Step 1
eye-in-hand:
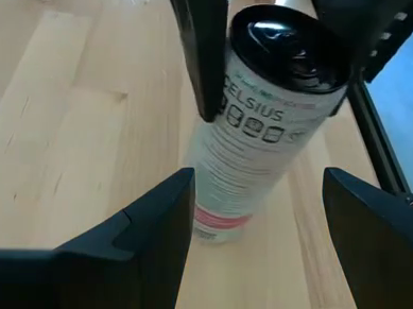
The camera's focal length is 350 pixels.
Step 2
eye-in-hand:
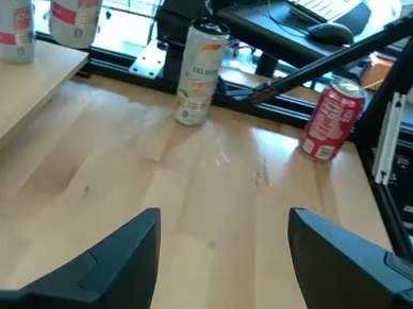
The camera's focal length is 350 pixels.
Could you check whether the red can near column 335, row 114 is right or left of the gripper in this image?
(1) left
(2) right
(2) right
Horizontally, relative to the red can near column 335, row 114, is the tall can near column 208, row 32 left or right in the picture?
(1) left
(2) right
(1) left
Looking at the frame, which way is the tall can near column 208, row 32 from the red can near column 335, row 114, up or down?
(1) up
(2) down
(1) up
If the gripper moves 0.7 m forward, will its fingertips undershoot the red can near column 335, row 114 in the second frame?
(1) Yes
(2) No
(2) No
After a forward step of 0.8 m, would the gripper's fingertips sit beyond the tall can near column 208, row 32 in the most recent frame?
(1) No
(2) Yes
(2) Yes
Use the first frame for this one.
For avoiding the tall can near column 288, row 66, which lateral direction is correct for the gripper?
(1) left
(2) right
(1) left
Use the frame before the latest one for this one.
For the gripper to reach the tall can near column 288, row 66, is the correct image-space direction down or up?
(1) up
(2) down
(1) up
